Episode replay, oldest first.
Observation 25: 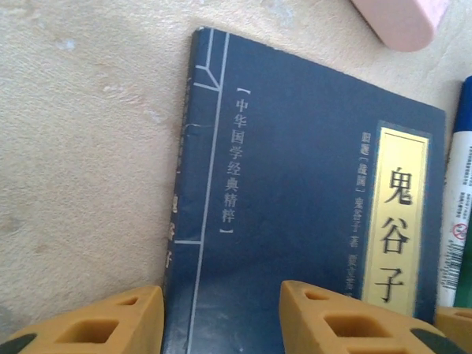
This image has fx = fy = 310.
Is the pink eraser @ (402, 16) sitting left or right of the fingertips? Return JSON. {"value": "right"}
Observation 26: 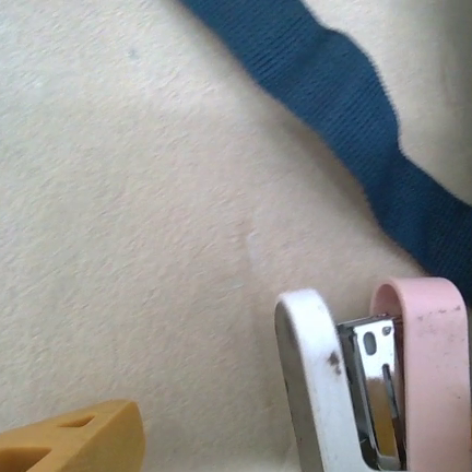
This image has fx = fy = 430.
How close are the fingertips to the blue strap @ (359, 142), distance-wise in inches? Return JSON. {"value_in": 2.7}
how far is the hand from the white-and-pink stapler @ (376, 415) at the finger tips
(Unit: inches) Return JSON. {"value_in": 0.6}
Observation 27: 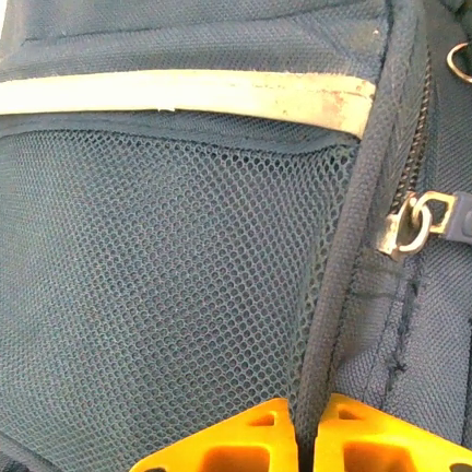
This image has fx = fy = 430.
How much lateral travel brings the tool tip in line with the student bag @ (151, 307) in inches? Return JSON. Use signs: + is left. {"left_in": 1.4}
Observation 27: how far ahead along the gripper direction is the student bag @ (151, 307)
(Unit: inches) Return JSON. {"value_in": 0.6}
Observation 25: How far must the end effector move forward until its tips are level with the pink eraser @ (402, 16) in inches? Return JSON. {"value_in": 3.0}
